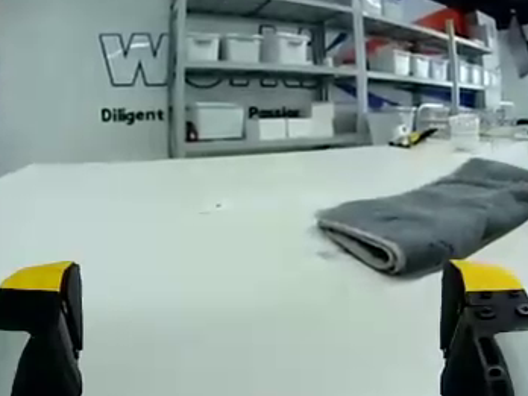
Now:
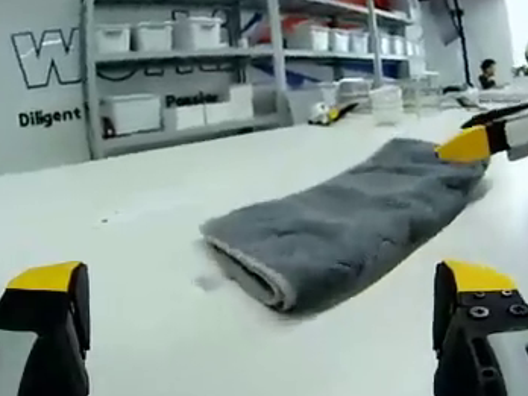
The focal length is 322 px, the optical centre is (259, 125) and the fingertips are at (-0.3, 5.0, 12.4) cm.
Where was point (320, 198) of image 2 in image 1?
[414, 198]
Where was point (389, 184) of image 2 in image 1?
[469, 192]
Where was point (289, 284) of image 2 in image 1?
[400, 251]
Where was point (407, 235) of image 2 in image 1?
[483, 231]
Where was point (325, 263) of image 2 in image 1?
[427, 239]
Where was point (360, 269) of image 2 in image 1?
[451, 248]
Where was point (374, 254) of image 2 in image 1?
[461, 238]
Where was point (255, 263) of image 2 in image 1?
[373, 236]
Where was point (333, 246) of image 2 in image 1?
[430, 229]
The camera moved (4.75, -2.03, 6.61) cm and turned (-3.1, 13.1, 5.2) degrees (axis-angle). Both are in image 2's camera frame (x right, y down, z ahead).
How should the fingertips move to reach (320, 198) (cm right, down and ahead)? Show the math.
In image 1: (414, 198)
Lens distortion: too large to triangulate
Estimated depth ≈ 34.5 cm
Right of the camera ≈ 6.8 cm
Down from the camera ≈ 8.0 cm
Offset = (right, down, depth) - fingertips = (6.8, 8.0, 34.5) - (-0.3, 5.0, 12.4) = (7.1, 3.0, 22.1) cm
Between the fingers? no
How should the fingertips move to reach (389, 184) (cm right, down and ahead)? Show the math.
In image 1: (469, 192)
Lens distortion: too large to triangulate
Estimated depth ≈ 32.9 cm
Right of the camera ≈ 14.3 cm
Down from the camera ≈ 6.5 cm
Offset = (right, down, depth) - fingertips = (14.3, 6.5, 32.9) - (-0.3, 5.0, 12.4) = (14.6, 1.5, 20.5) cm
Between the fingers? no
